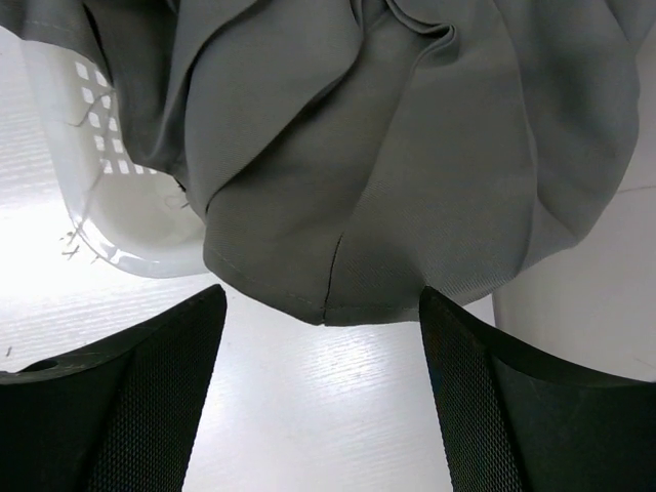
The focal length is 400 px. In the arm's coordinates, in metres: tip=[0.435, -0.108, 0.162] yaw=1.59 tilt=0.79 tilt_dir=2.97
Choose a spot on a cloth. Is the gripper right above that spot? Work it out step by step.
Cloth: pixel (367, 151)
Where the gripper would land: (321, 294)
Offset right in the image ≈ 0.031 m
Offset up in the image ≈ 0.060 m
Image right, in the arm's axes = (cos(yaw), sin(yaw)) = (cos(1.59), sin(1.59)) = (-0.019, 1.000)
Image up, in the arm's axes = (-sin(yaw), cos(yaw)) = (-1.000, -0.019)
Move = offset right * image right + offset up * image up = 0.031 * (-0.019, 1.000) + 0.060 * (-1.000, -0.019) = (-0.061, 0.030) m
Goal = tip + move = (0.435, -0.108) + (-0.061, 0.030) = (0.374, -0.078) m
Length of the move = sqrt((-0.061)^2 + 0.030^2) = 0.068 m
Lined up (within 0.02 m)? 0.068 >= 0.02, so no
